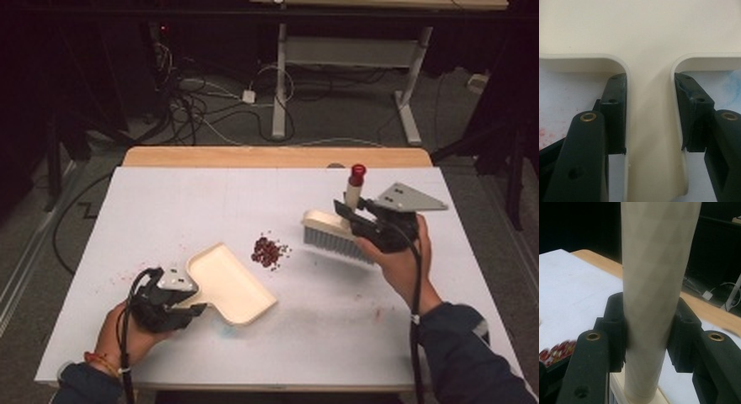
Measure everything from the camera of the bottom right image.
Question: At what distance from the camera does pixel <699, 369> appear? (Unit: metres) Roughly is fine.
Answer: 0.07 metres

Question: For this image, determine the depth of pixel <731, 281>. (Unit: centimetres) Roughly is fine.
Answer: 161 centimetres

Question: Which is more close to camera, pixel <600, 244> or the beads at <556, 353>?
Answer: The beads at <556, 353>

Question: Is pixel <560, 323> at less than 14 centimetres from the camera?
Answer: No

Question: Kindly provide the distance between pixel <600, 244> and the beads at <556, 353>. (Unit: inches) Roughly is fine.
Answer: 57 inches

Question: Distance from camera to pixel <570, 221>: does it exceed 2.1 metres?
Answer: No

